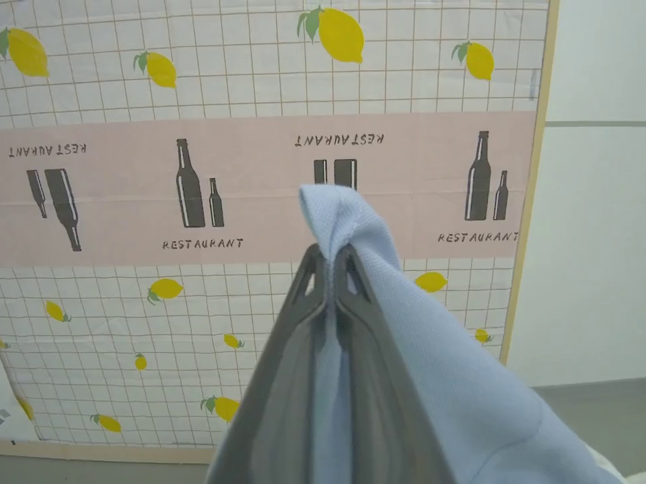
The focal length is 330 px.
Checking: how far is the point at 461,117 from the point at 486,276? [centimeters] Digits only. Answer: 34.9
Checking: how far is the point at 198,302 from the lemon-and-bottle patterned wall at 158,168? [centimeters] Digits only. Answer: 30.4
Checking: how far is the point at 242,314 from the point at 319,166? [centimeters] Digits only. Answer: 38.0
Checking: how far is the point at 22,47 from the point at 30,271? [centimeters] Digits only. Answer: 46.5
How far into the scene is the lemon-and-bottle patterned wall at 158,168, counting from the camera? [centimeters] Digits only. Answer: 63.5
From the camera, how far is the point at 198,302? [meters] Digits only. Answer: 0.740
